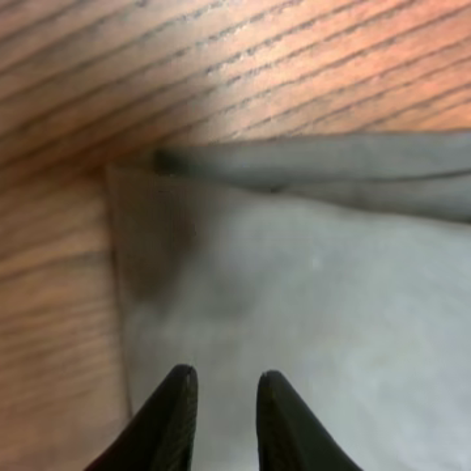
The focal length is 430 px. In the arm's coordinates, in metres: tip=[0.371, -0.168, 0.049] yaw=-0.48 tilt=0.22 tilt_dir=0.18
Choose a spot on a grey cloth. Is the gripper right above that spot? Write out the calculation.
Grey cloth: at (407, 267)
Going straight down, the gripper lands at: (200, 285)
Offset right in the image ≈ 0.077 m
Offset up in the image ≈ 0.002 m
Image right, in the arm's axes = (cos(yaw), sin(yaw)) = (cos(-0.48), sin(-0.48)) = (0.887, -0.462)
Image up, in the arm's axes = (-sin(yaw), cos(yaw)) = (0.462, 0.887)
Move = offset right * image right + offset up * image up = 0.077 * (0.887, -0.462) + 0.002 * (0.462, 0.887) = (0.069, -0.034) m
New position = tip + move = (0.371, -0.168) + (0.069, -0.034) = (0.440, -0.202) m
Length of the move = sqrt(0.069^2 + (-0.034)^2) = 0.077 m
Lined up (within 0.02 m)? 0.077 >= 0.02, so no
